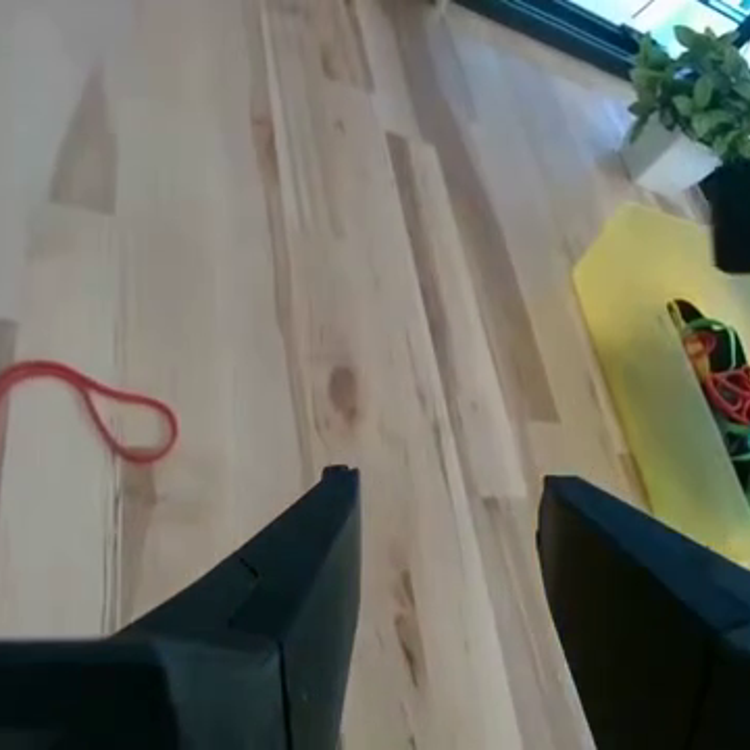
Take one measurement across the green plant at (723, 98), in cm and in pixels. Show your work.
True size ~ 8.3 cm
Opposite edges: (713, 150), (735, 46)
Size in pixels = sqrt((735 - 713)**2 + (150 - 46)**2) = 106 px
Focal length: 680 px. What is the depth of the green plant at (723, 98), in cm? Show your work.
Depth = focal length * true size / size in pixels = 680 * 8.3 / 106 = 53.2 cm
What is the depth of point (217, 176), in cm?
38.5
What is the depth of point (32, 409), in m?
0.27
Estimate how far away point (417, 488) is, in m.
0.35
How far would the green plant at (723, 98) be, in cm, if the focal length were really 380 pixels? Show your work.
Depth = focal length * true size / size in pixels = 380 * 8.3 / 106 = 29.8 cm
